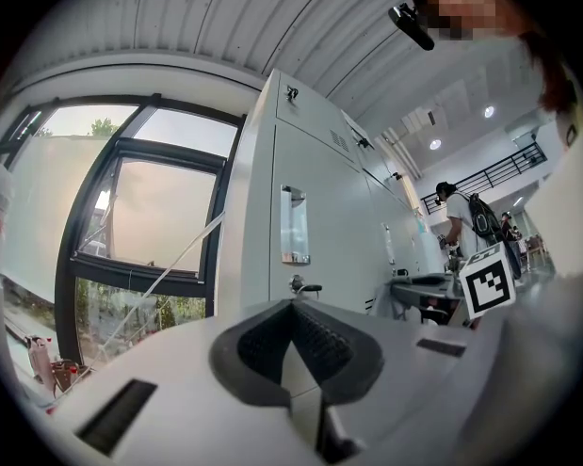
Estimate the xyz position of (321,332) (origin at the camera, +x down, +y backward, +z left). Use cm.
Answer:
(5.6, -6.9, -1.7)

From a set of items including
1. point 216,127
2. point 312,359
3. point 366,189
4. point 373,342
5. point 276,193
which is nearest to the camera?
point 373,342

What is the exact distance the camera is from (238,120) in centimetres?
119.9

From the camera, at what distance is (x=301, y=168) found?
0.227 meters

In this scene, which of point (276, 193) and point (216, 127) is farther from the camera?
point (216, 127)

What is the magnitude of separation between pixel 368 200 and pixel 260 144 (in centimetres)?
28.6

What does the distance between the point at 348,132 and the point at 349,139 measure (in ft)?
0.221

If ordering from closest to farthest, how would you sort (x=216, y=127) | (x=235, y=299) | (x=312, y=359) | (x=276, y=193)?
(x=312, y=359), (x=235, y=299), (x=276, y=193), (x=216, y=127)

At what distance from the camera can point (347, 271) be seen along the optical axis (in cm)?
21.0

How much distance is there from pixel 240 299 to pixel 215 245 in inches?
27.08

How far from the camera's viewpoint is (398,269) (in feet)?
1.074

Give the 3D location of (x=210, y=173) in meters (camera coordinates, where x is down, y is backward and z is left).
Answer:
(-0.455, -0.954, 0.620)

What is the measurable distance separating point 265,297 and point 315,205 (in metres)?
0.149

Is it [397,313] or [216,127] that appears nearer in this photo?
[397,313]

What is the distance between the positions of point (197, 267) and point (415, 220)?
4.196ft

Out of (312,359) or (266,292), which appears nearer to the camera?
(312,359)

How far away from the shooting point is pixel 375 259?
0.269m

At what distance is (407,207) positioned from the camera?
0.603 metres

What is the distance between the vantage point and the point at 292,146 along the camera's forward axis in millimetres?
235

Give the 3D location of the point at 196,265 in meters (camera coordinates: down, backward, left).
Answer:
(0.193, -0.726, 0.553)

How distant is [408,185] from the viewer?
5376mm

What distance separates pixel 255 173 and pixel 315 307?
6.53 inches

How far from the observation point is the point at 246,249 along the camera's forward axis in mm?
140
